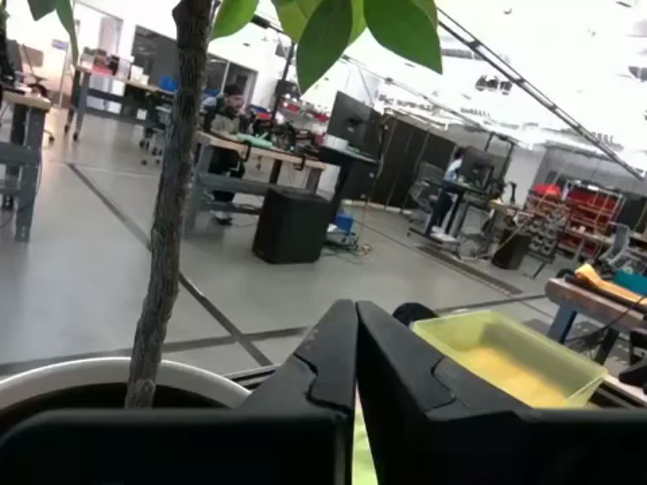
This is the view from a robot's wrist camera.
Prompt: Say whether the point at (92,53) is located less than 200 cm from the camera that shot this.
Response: nope

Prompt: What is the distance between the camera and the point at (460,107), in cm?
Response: It's 598.0 cm away.

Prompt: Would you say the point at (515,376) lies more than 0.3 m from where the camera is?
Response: yep

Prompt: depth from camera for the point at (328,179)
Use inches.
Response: Maybe 189.0 in.

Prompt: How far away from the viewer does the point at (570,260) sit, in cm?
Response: Somewhere near 598.1 cm.

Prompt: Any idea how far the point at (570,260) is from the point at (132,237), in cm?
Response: About 554.5 cm apart.

